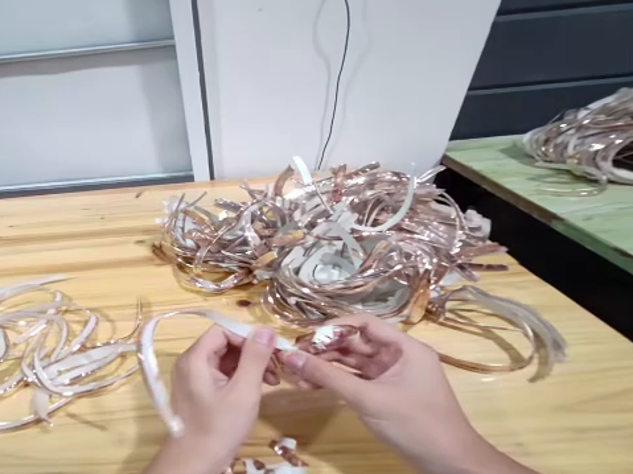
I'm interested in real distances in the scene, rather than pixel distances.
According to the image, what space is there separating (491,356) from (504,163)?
0.544 m

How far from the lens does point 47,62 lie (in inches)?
24.88

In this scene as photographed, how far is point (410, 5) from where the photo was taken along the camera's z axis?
0.696m

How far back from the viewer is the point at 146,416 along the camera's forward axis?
1.059 ft

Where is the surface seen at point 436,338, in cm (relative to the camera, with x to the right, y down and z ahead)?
(10.8, 13.7, 46.2)

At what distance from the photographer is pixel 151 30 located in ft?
2.038

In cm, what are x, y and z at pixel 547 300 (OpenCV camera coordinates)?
(23.1, 9.4, 54.0)

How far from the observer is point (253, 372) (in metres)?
0.280

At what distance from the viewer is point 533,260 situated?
918 mm

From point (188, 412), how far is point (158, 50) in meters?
0.710

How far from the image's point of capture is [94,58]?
2.119 ft

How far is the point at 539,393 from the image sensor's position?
0.406 m

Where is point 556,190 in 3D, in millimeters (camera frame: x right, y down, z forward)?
(333, -88, 769)

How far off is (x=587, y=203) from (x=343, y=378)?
59.5 cm

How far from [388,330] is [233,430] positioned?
0.443ft

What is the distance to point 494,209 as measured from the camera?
101.1 centimetres
